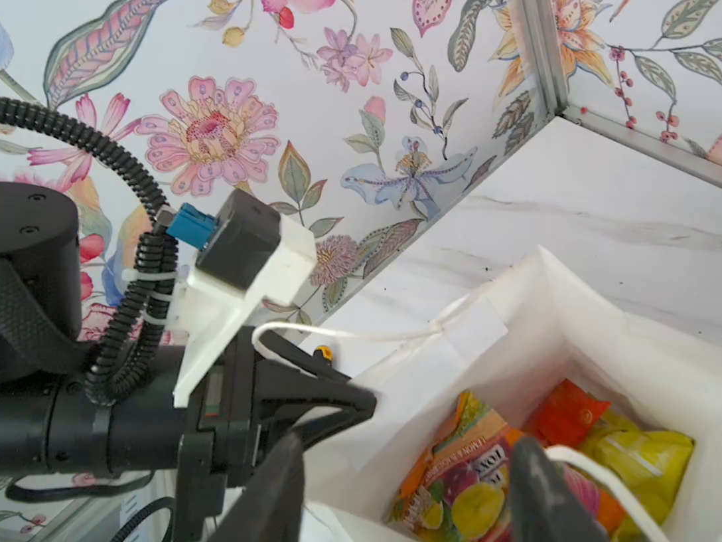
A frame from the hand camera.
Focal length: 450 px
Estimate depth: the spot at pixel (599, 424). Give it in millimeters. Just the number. 377
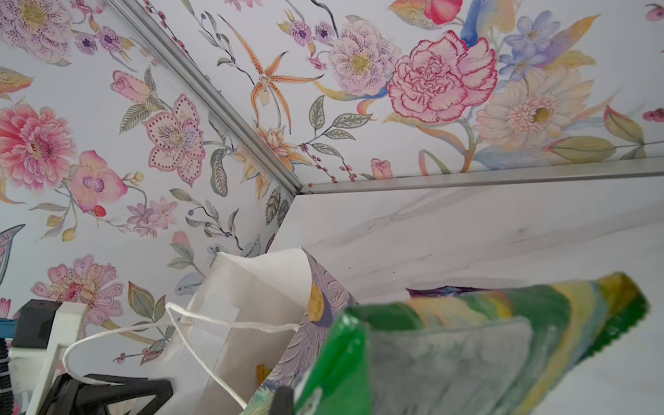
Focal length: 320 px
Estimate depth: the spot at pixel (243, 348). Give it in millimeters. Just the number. 344
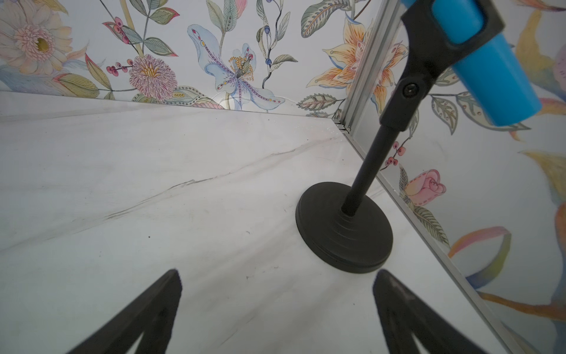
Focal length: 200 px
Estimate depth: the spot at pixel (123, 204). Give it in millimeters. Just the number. 220
